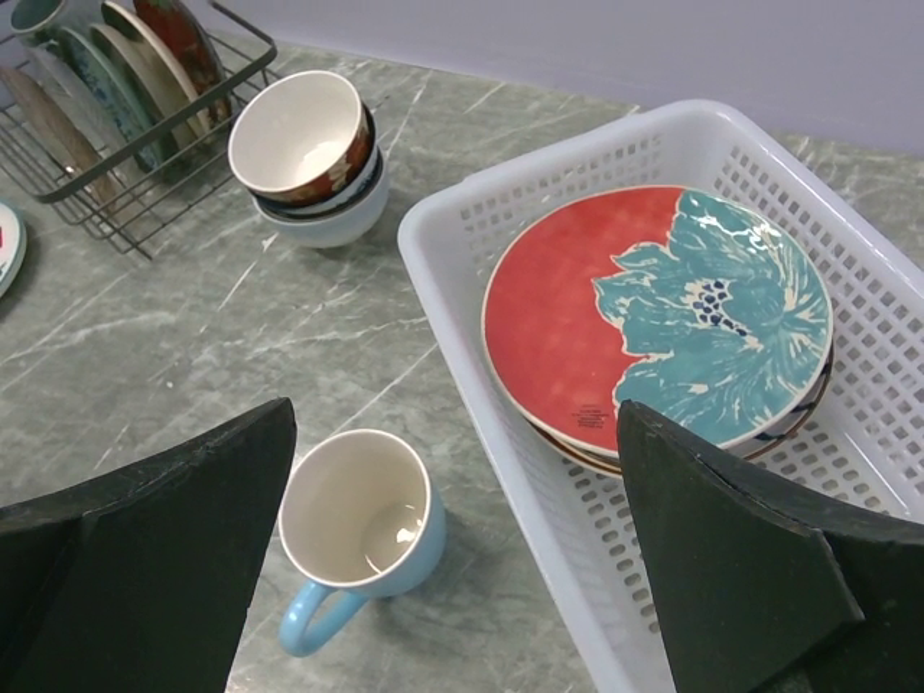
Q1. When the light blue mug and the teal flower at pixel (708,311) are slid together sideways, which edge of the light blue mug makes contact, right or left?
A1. right

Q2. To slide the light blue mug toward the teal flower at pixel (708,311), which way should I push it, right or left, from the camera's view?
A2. right

